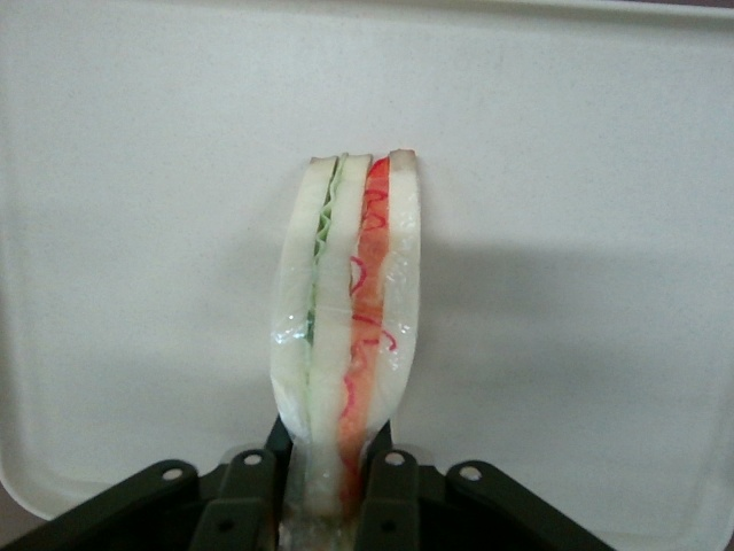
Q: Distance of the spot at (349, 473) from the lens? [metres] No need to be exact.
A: 0.12
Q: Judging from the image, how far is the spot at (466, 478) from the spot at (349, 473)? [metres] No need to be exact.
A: 0.03
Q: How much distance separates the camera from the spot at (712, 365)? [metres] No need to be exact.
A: 0.21
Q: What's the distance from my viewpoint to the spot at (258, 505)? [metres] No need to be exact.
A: 0.09
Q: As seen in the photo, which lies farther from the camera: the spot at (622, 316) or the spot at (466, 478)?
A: spot at (622, 316)
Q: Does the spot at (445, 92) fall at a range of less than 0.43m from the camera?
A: yes
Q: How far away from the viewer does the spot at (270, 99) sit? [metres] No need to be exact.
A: 0.19
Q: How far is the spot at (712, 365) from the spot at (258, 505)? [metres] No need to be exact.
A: 0.22
